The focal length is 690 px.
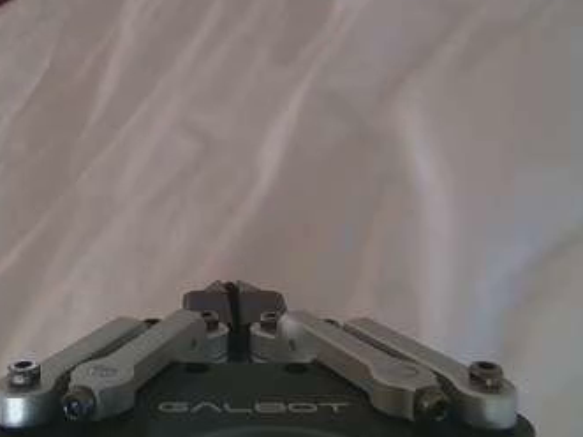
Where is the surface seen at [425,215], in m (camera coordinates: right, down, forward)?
(0.071, -0.002, 0.386)

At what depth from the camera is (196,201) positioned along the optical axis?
0.481 metres

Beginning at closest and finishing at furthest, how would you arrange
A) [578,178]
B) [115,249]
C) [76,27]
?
[578,178] < [115,249] < [76,27]

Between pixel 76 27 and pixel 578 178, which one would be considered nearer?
pixel 578 178

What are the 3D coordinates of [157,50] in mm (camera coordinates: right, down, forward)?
(-144, -182, 722)

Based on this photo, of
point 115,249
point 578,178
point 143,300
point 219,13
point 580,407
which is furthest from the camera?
point 219,13

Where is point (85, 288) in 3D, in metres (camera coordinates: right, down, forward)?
(-0.140, 0.048, 0.463)

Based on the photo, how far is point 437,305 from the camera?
346 millimetres

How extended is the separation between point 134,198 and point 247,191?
11.0 centimetres

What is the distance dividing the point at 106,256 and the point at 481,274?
257mm

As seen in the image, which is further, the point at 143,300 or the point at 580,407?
the point at 143,300

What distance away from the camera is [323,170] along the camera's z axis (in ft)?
1.463

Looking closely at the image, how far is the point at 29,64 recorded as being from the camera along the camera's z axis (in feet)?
2.840

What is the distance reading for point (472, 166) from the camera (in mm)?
393

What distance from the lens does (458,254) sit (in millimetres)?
359

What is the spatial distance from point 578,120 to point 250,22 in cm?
36.7

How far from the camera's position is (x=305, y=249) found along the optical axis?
406 millimetres

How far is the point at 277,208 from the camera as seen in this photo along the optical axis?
0.435 meters

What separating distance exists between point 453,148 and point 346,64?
5.46 inches

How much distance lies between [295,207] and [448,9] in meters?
0.199

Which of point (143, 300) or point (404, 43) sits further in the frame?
point (404, 43)

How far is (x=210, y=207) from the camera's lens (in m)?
0.469

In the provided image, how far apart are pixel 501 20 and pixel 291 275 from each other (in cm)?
23.0
